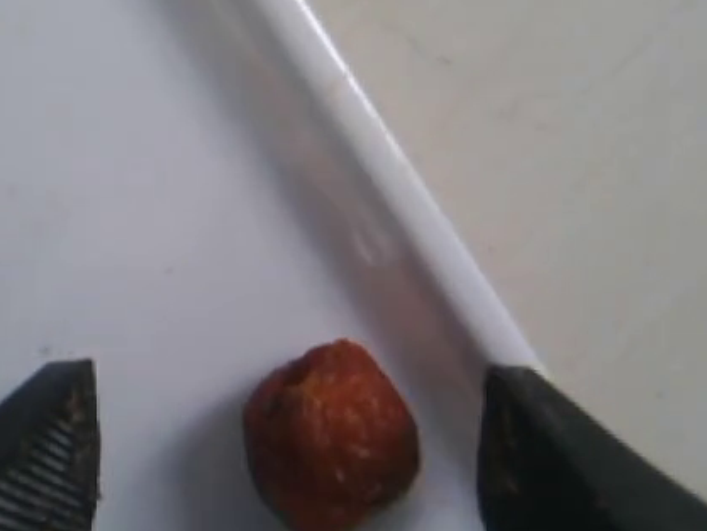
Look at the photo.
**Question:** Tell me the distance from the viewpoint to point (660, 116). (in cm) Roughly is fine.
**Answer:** 14 cm

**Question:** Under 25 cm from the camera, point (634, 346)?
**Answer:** yes

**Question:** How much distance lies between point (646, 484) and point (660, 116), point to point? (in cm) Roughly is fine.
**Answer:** 7 cm

